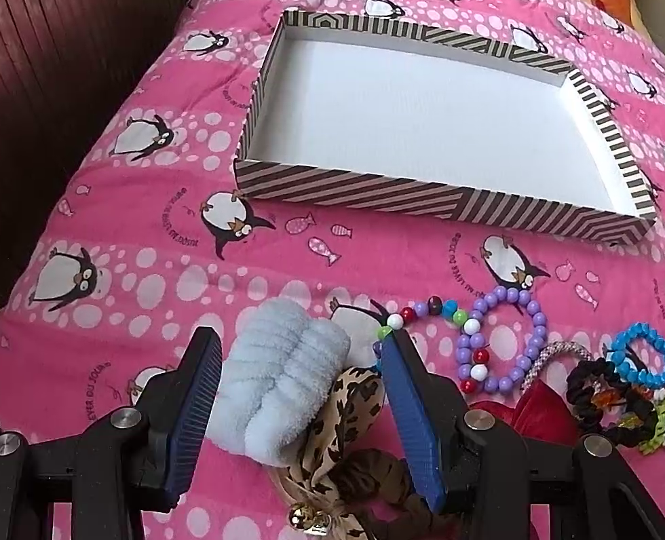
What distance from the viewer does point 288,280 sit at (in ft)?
0.795

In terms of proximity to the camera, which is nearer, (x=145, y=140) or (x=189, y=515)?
(x=189, y=515)

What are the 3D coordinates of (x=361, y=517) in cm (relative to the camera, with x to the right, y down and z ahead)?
(1.5, 11.1, 16.4)

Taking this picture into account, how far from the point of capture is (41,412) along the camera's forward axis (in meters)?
0.183

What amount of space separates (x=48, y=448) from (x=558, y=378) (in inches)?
10.24

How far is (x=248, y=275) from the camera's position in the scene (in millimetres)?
241

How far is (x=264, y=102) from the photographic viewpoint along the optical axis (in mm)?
307

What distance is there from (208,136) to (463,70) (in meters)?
0.267

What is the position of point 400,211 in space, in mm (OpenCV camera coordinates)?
(45, -38, 273)

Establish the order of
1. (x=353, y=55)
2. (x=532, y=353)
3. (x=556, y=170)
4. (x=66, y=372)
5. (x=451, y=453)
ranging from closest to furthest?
1. (x=451, y=453)
2. (x=66, y=372)
3. (x=532, y=353)
4. (x=556, y=170)
5. (x=353, y=55)

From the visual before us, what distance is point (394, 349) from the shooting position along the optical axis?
11.1 centimetres

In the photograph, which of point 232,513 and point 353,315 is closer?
point 232,513

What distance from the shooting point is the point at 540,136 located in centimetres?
34.4

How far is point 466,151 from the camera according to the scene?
0.320 m

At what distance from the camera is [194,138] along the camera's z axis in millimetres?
298

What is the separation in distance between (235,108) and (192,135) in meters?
0.045

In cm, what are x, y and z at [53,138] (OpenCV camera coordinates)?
(-31.0, -14.4, 37.5)

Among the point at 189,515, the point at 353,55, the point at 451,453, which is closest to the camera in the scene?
the point at 451,453

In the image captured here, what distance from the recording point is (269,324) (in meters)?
0.188

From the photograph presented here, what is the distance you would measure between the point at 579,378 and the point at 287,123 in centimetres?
27.8

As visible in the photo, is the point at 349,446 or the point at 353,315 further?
the point at 353,315

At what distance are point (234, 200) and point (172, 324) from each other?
0.324 feet

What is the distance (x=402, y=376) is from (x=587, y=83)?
41.8cm
